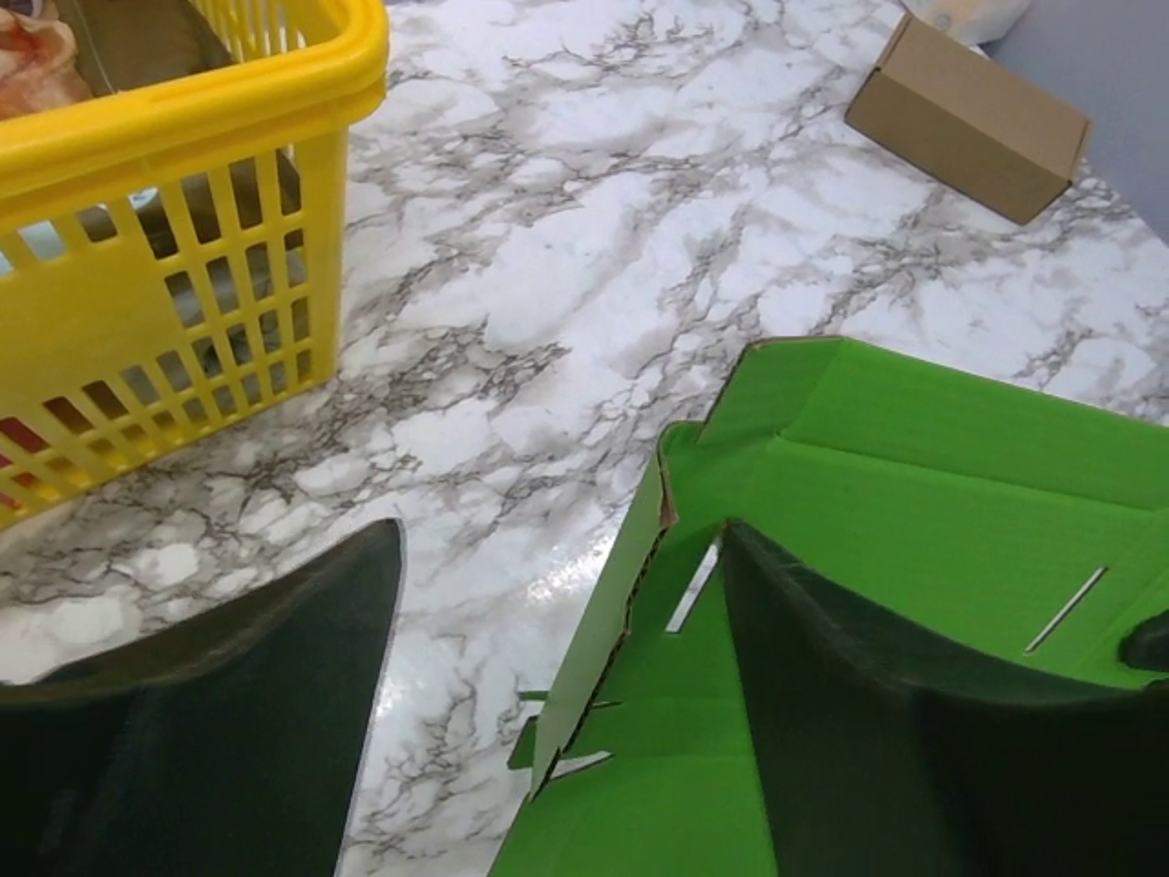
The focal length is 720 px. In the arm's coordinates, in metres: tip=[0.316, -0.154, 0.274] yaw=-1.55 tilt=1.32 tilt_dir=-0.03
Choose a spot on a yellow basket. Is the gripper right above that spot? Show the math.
Yellow basket: pixel (139, 346)
Where the gripper would land: (483, 688)
Gap right in the image ≈ -0.152 m
Gap up in the image ≈ 0.111 m
Image right, in the arm's axes = (cos(yaw), sin(yaw)) = (cos(-1.55), sin(-1.55)) = (0.021, -1.000)
Image up, in the arm's axes = (-sin(yaw), cos(yaw)) = (1.000, 0.021)
Move = gap right * image right + gap up * image up = -0.152 * (0.021, -1.000) + 0.111 * (1.000, 0.021) = (0.108, 0.154) m
Target = tip + move = (0.316, -0.154) + (0.108, 0.154) = (0.424, 0.000) m
Distance to move = sqrt(0.108^2 + 0.154^2) = 0.188 m
Lined up (within 0.02 m)? 0.188 >= 0.02, so no
